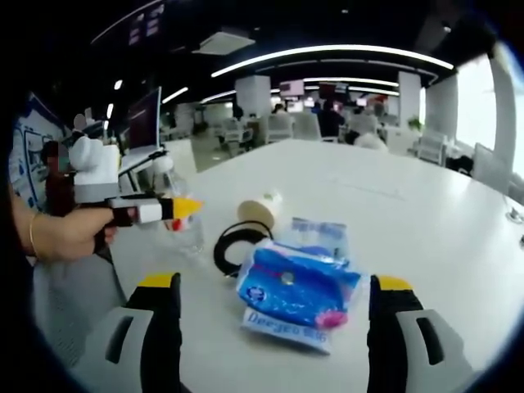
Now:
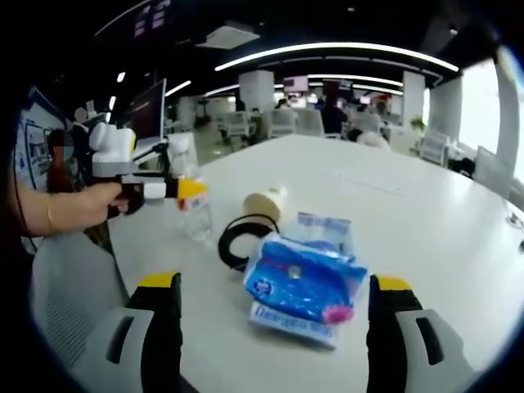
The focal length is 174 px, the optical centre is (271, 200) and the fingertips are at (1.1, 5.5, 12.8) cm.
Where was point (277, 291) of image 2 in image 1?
[270, 298]
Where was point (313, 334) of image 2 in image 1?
[306, 340]
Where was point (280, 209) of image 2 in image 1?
[273, 215]
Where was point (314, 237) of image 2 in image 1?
[309, 243]
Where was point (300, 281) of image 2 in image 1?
[293, 287]
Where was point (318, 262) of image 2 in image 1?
[310, 268]
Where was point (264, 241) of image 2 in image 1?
[256, 248]
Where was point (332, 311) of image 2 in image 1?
[326, 316]
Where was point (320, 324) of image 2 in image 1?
[313, 330]
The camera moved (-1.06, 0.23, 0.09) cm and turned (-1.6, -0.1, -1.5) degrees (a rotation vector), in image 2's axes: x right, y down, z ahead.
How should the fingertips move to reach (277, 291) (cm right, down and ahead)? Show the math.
In image 1: (270, 298)
Lens distortion: too large to triangulate
Depth ≈ 17.3 cm
Right of the camera ≈ 0.7 cm
Down from the camera ≈ 10.1 cm
From the fingertips = (right, down, depth) − fingertips = (0.7, 10.1, 17.3) − (1.1, 5.5, 12.8) = (-0.4, 4.6, 4.5) cm
Would the fingertips close on that exact spot? no
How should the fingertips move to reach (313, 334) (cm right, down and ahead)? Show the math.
In image 1: (306, 340)
Lens distortion: too large to triangulate
Depth ≈ 13.4 cm
Right of the camera ≈ 4.3 cm
Down from the camera ≈ 13.7 cm
From the fingertips = (right, down, depth) − fingertips = (4.3, 13.7, 13.4) − (1.1, 5.5, 12.8) = (3.2, 8.2, 0.6) cm
Would the fingertips close on that exact spot? no
